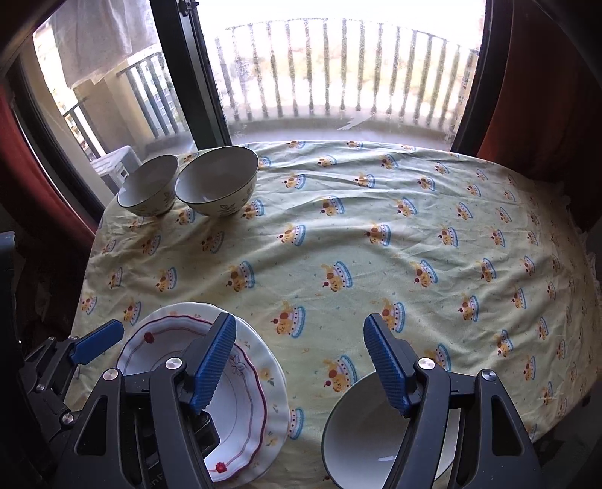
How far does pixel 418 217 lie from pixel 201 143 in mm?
589

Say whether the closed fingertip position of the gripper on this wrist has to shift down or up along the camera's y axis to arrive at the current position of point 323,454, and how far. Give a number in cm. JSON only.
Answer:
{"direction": "down", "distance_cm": 11.1}

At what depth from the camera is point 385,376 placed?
3.38 inches

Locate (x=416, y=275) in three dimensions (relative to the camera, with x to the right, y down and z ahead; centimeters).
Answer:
(15.0, 2.2, 27.0)

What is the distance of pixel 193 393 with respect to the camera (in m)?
0.068

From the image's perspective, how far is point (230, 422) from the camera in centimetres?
17.6

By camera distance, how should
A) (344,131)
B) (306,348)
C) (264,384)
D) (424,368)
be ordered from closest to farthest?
(424,368)
(264,384)
(306,348)
(344,131)

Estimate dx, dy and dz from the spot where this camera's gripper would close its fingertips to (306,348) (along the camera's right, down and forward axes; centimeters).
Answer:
(0.6, 6.2, 10.9)

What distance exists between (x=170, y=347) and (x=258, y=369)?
105 mm

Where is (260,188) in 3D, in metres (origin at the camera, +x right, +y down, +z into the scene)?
(-0.064, -0.114, 0.365)

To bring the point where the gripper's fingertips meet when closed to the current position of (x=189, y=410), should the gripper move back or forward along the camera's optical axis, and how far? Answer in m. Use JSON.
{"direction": "back", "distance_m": 0.067}

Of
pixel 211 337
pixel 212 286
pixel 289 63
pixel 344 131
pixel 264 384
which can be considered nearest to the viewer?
pixel 211 337

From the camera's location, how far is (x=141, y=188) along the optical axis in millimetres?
339

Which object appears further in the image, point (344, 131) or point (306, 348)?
point (344, 131)

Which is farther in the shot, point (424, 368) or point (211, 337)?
point (211, 337)

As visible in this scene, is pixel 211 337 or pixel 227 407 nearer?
pixel 211 337

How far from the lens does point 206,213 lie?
29.0cm

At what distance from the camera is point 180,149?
1.801 meters

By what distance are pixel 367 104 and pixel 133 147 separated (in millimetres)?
2417

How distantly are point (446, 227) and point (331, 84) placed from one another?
0.468 metres

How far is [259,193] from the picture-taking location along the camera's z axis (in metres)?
0.359

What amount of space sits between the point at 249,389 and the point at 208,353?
0.117 meters

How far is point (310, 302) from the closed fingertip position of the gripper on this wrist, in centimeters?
13.6

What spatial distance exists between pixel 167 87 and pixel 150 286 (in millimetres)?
2272

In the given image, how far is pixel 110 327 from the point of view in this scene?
13.7 centimetres

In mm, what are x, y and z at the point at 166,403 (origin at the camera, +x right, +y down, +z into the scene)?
(-44, 48, 56)

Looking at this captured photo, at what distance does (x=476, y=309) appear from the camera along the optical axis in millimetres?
237
